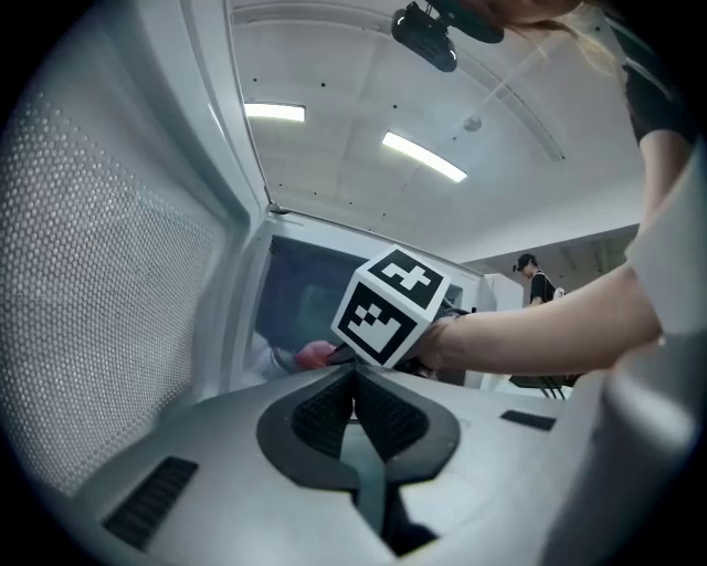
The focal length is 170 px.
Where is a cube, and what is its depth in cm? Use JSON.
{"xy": [392, 306], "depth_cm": 10.9}
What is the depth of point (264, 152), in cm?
304.7
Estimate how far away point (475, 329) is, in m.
0.122
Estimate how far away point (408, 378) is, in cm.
8.2
